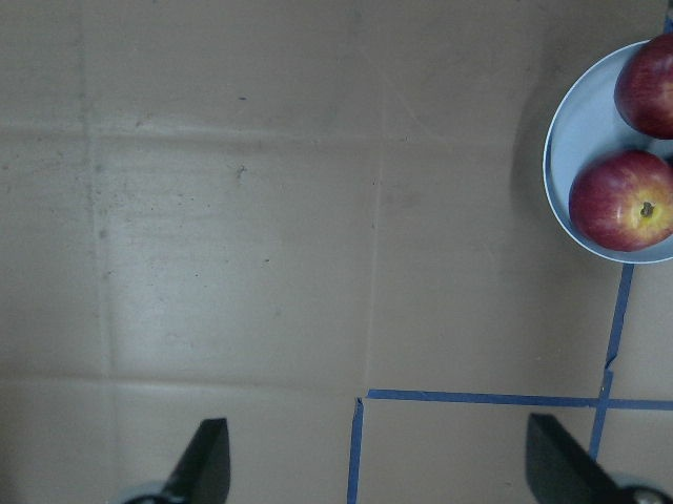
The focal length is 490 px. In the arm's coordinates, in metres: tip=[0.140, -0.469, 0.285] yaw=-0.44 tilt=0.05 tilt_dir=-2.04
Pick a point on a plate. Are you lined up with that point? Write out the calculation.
Plate: pixel (573, 158)
Going straight down, the gripper lands at: (354, 267)
Error right in the picture ≈ 0.186 m
Error up in the picture ≈ 0.092 m
Picture right, in the arm's axes = (cos(yaw), sin(yaw)) = (cos(-0.44), sin(-0.44)) = (0.905, -0.426)
Picture up, in the arm's axes = (-sin(yaw), cos(yaw)) = (0.426, 0.905)
Move = error right × picture right + error up × picture up = 0.186 × (0.905, -0.426) + 0.092 × (0.426, 0.905) = (0.208, 0.004) m
Goal = tip + move = (0.140, -0.469) + (0.208, 0.004) = (0.348, -0.465) m
Length of the move = √(0.208² + 0.004²) = 0.208 m
Lined up (within 0.02 m)? 0.208 ≥ 0.02, so no
